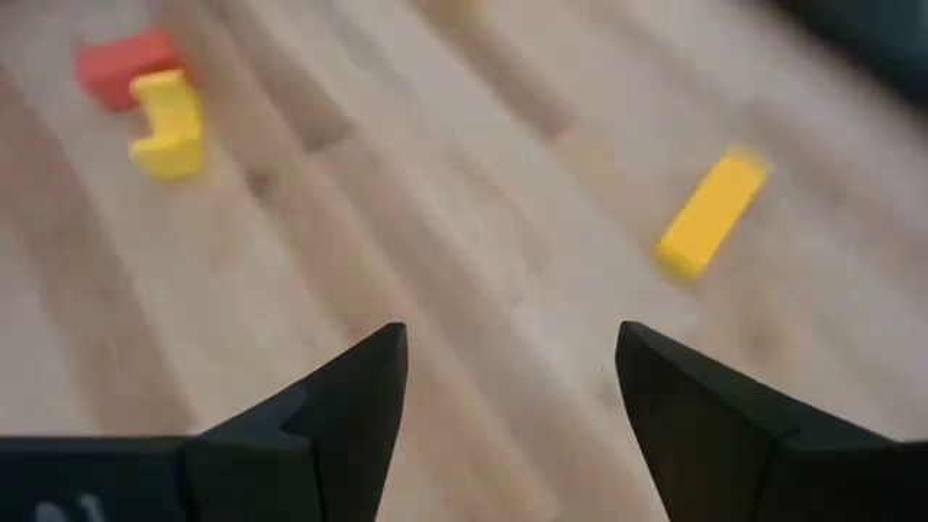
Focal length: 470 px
Set the gripper width for the small yellow block located at (732, 181): how wide is it?
Answer: roughly 1.1 in
Estimate how far from the lens the small yellow block located at (732, 181) is.
Answer: roughly 11.1 in
